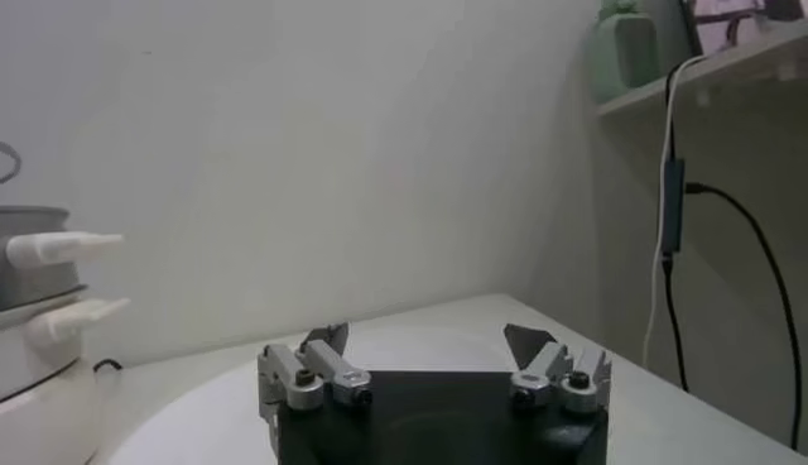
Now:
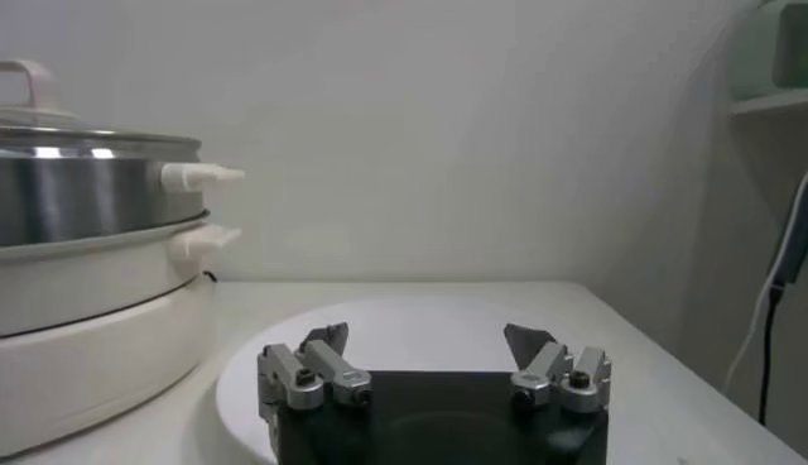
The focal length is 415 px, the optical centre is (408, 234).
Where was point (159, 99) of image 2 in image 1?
[27, 179]
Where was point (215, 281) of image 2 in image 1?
[117, 370]
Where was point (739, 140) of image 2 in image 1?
[611, 137]
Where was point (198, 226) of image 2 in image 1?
[70, 303]
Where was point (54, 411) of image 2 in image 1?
out of view
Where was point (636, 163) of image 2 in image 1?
[530, 171]
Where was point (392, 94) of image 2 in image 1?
[286, 140]
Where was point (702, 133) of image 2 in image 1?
[580, 135]
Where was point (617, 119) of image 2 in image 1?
[505, 133]
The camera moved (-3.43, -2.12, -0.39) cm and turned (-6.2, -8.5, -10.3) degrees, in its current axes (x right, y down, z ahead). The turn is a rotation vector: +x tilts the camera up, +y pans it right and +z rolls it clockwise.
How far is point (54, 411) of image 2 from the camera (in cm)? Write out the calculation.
Same point in image 1: out of view, so can't triangulate
Estimated depth ~ 29.1 cm
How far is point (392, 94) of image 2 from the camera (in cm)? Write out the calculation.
Same point in image 1: (286, 140)
Lens distortion: small
With the camera's turn undone = (286, 140) rotated by (6.2, 8.5, 10.3) degrees = (370, 80)
Parallax in x = 370 - 392 = -22 px
Pixels from centre = 370 - 408 = -38 px
Depth = (focal length * move right - pixels from centre * move ahead) / parallax = (415 * (-3.43) - (-38) * (-0.39)) / (-22) = (-1423.45 - 14.82) / (-22) = -1438.27 / (-22) = 65.4 cm
